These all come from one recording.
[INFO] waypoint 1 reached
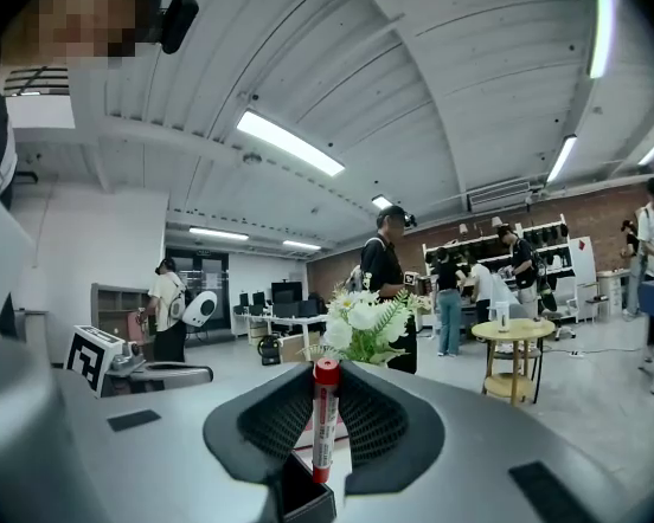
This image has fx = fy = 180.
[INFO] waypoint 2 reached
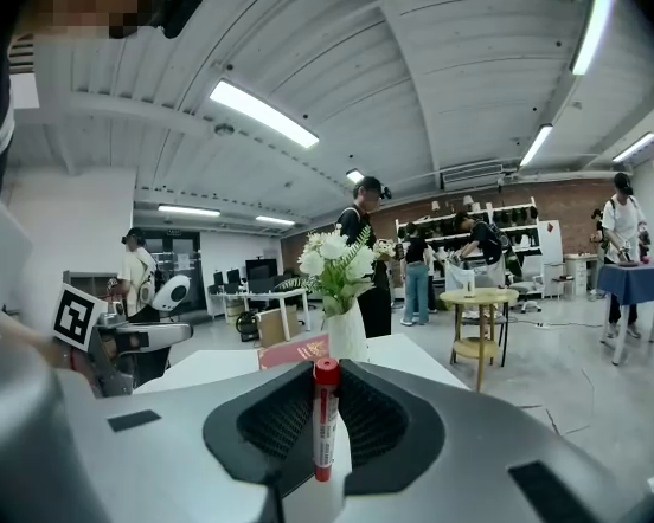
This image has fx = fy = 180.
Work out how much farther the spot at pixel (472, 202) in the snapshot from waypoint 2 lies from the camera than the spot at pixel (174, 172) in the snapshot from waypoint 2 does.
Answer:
0.82 m
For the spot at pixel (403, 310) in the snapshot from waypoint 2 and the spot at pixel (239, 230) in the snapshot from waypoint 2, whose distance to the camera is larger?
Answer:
the spot at pixel (239, 230) in the snapshot from waypoint 2
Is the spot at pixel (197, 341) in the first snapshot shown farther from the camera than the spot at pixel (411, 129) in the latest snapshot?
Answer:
yes
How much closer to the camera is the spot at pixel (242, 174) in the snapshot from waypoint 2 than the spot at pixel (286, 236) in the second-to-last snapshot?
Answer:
1.82 m
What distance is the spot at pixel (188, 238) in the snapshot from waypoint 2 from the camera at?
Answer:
4.37 m
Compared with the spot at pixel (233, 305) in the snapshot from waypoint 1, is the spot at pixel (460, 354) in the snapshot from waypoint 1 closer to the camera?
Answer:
yes
